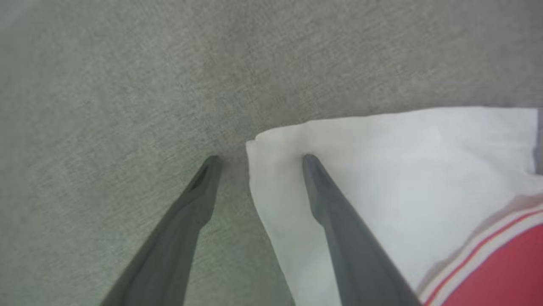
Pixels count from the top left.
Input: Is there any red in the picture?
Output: Yes, there is a red area with a pale rim in the bottom right corner.
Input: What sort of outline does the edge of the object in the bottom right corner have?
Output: Its visible edge is curved, like part of a circle.
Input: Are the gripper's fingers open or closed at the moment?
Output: The gripper is open, with a gap between its two dark fingers.
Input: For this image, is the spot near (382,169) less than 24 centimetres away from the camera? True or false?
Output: true
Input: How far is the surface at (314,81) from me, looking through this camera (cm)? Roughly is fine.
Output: 10 centimetres
